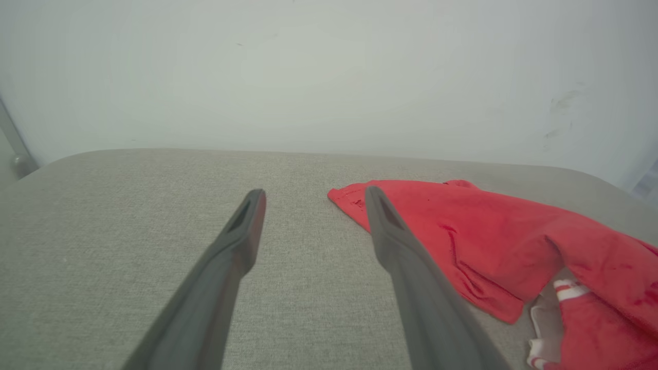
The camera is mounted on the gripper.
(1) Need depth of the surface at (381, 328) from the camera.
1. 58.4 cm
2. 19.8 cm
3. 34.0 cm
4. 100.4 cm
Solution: 2
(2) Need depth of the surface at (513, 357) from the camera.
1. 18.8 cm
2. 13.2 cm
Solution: 1
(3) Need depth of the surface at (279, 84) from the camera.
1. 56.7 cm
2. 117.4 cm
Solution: 1
